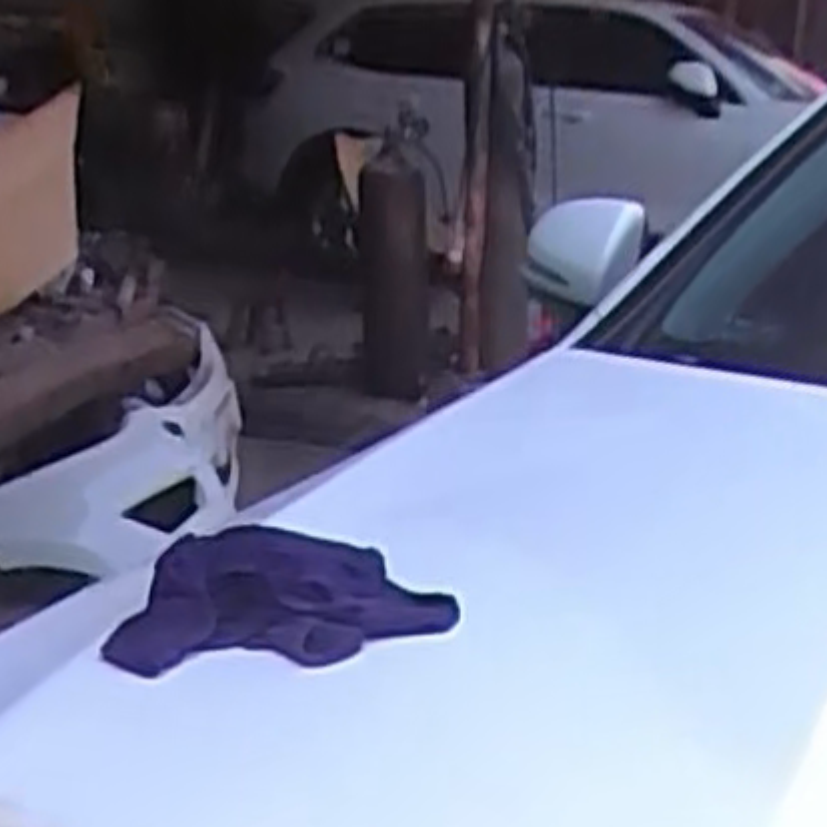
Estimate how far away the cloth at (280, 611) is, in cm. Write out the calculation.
Edge pixels: (103, 643), (460, 619)
Real size ≈ 21.4 cm
Size in the image = √((460 − 103)² + (643 − 619)²) = 358 px
Focal length ≈ 1440 px
Depth = focal length × real size / size in the image = 1440 × 21.4 / 358 = 86.1 cm
